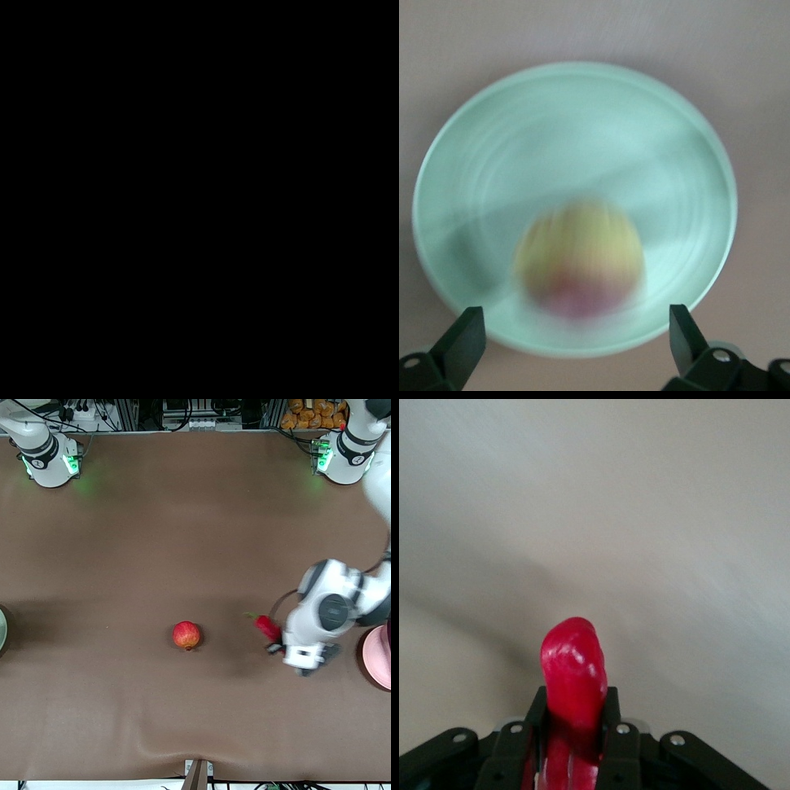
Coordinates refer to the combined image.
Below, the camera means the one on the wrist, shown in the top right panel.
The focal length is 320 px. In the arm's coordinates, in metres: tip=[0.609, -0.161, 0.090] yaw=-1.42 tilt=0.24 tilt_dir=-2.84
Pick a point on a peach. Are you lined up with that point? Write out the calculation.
Peach: pixel (579, 265)
Spot straight below the gripper: (578, 251)
Gap right in the picture ≈ 0.000 m
Gap up in the picture ≈ -0.009 m
Picture right, in the arm's axes = (cos(yaw), sin(yaw)) = (cos(-1.42), sin(-1.42)) = (0.150, -0.989)
Picture up, in the arm's axes = (-sin(yaw), cos(yaw)) = (0.989, 0.150)
Move = gap right * picture right + gap up * picture up = 0.000 * (0.150, -0.989) + (-0.009) * (0.989, 0.150) = (-0.009, -0.001) m
Goal = tip + move = (0.609, -0.161) + (-0.009, -0.001) = (0.600, -0.162) m
Distance to move = sqrt((-0.009)^2 + (-0.001)^2) = 0.009 m
Lined up (within 0.02 m)? 0.009 < 0.02, so yes
